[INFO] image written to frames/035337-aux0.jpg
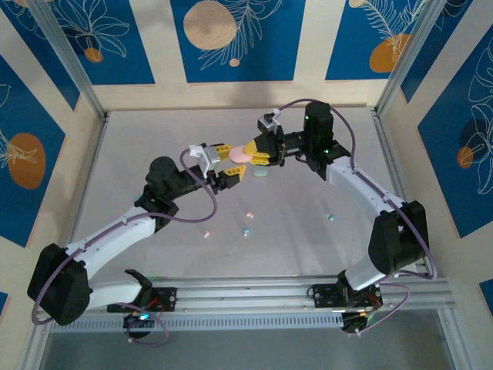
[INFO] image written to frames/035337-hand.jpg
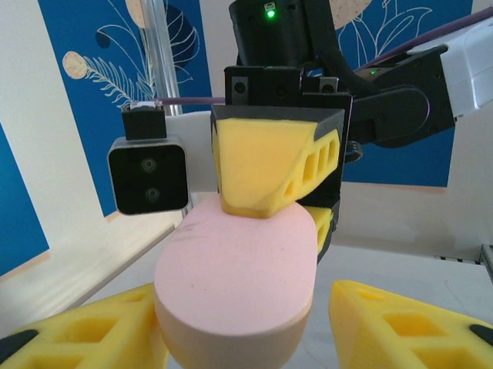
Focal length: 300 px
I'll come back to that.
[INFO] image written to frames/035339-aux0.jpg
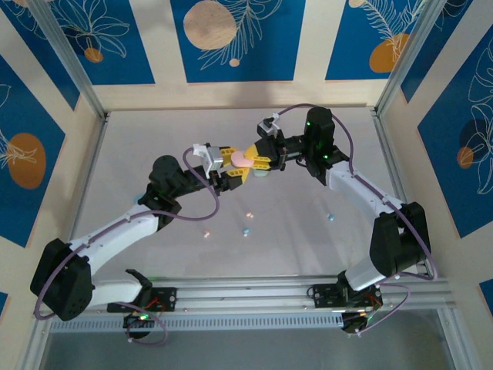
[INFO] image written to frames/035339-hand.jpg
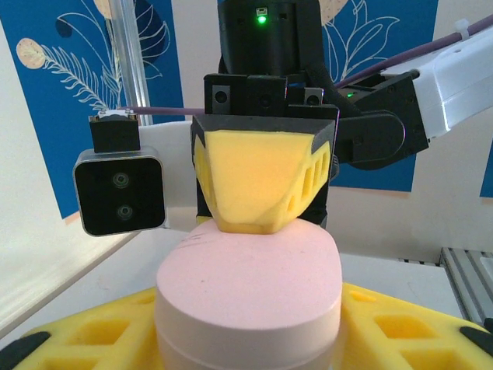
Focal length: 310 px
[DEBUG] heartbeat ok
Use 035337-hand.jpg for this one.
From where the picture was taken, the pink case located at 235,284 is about 2.7 inches away.
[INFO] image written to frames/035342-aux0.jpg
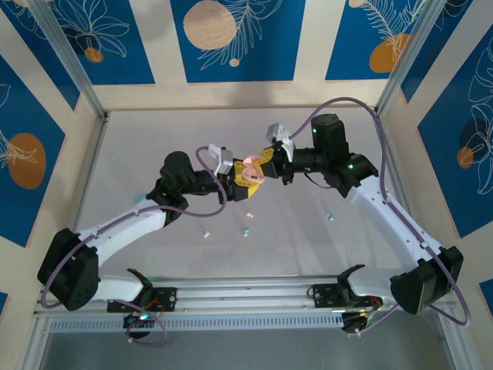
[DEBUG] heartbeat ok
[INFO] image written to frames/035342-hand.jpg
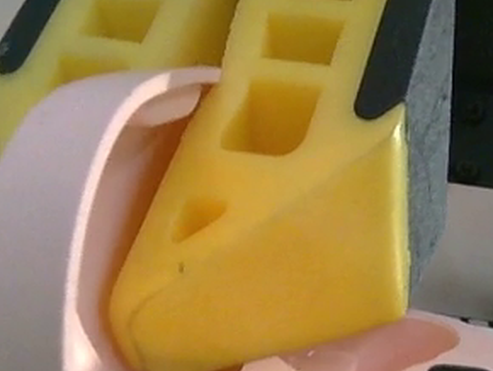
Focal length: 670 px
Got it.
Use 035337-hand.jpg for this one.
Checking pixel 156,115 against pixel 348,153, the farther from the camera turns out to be pixel 348,153.
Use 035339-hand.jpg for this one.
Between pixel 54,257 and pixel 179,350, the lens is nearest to pixel 179,350.
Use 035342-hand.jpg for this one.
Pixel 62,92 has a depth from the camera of 2.6 inches.
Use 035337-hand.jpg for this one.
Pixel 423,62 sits 7.9 inches from the camera.
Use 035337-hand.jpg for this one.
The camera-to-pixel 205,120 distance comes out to 7.1 inches.
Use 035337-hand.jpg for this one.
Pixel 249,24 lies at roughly 8.0 inches from the camera.
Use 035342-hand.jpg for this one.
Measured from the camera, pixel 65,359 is 2.3 inches away.
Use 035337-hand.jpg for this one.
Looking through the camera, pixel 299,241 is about 3.2 inches away.
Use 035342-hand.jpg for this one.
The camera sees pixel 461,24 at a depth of 4.6 inches.
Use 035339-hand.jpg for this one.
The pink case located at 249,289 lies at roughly 2.4 inches from the camera.
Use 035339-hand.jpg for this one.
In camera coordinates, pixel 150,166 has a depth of 6.1 inches.
